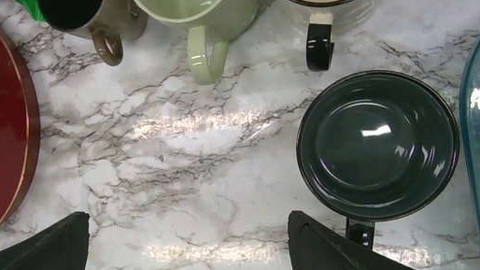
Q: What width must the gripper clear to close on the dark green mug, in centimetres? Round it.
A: Around 9 centimetres.
